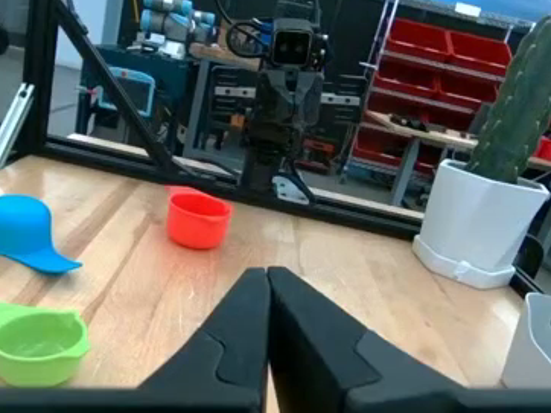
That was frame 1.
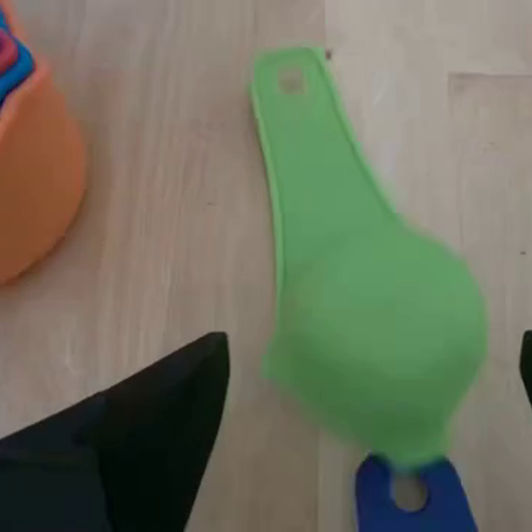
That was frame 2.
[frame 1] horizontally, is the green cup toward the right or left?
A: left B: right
A: left

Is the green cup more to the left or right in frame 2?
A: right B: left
A: right

